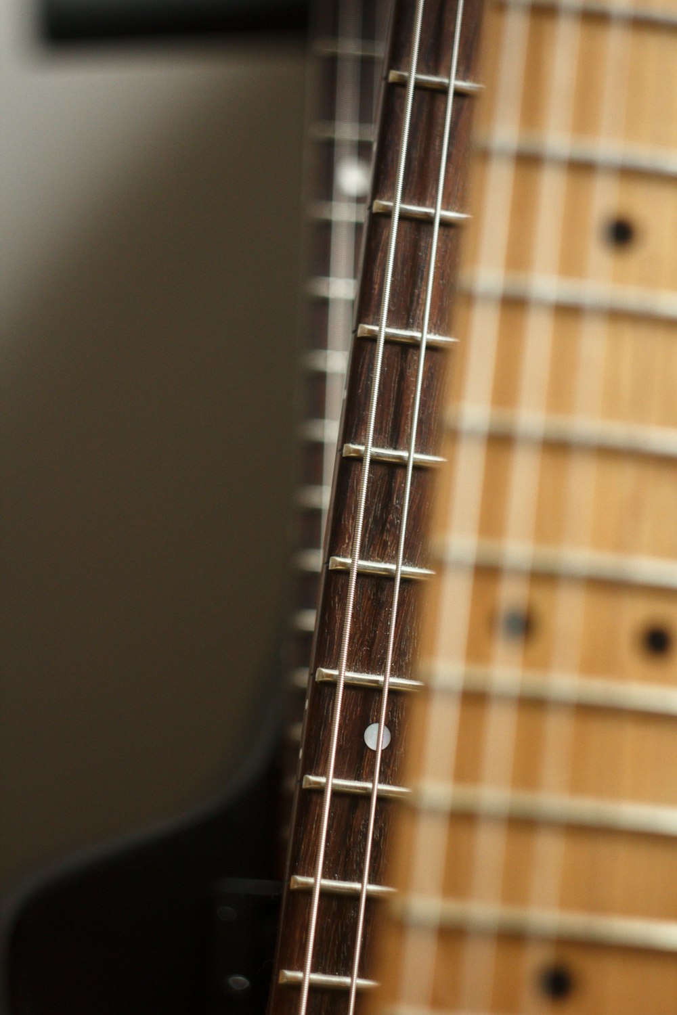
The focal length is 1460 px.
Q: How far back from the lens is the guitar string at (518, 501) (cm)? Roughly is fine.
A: 25
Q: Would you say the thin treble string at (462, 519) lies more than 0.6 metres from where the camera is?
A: no
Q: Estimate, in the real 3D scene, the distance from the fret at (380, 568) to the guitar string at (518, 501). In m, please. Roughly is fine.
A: 0.03
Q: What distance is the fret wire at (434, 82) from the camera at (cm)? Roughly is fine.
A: 26
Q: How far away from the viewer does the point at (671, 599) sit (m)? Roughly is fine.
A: 0.25
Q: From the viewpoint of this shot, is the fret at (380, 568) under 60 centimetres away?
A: yes
